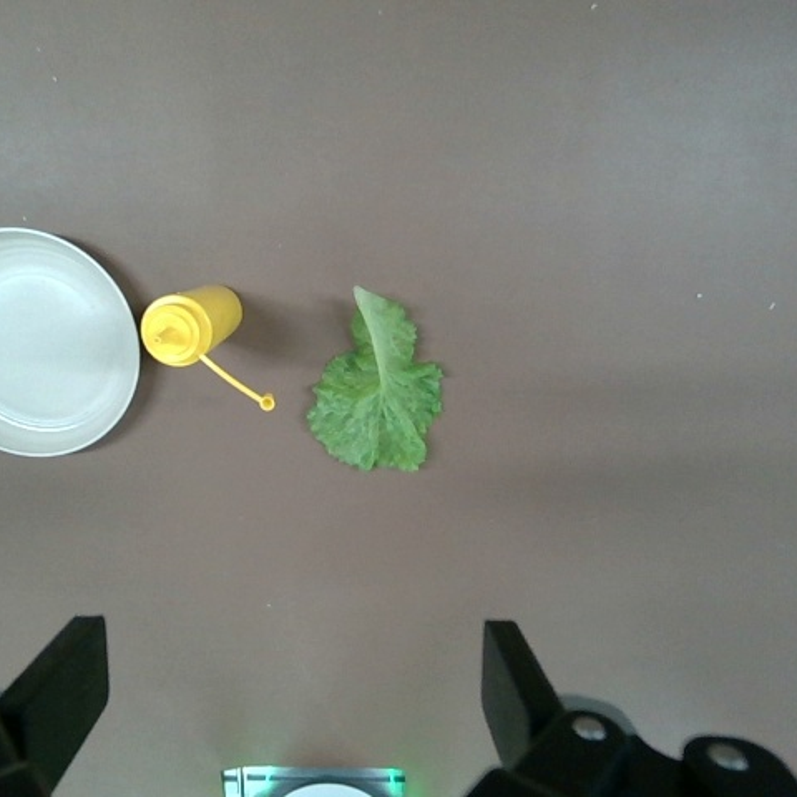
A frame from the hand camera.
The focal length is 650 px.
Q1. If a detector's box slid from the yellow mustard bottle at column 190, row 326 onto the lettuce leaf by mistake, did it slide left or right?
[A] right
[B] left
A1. A

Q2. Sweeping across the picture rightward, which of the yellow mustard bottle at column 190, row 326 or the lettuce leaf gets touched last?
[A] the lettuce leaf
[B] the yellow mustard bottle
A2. A

